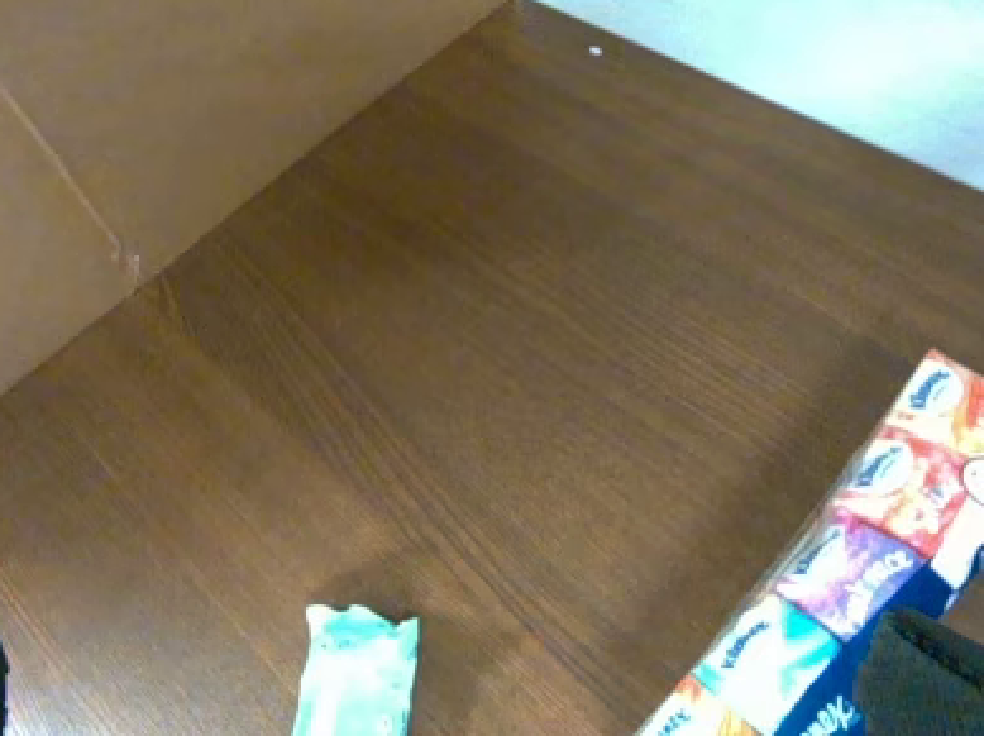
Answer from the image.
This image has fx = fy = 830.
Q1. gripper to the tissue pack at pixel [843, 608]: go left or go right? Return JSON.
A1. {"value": "right"}

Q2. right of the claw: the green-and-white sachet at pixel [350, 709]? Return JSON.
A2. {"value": false}

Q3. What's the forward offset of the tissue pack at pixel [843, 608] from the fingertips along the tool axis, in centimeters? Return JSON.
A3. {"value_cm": 20.3}

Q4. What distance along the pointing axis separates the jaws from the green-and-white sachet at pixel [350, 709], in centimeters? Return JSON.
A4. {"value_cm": 20.5}

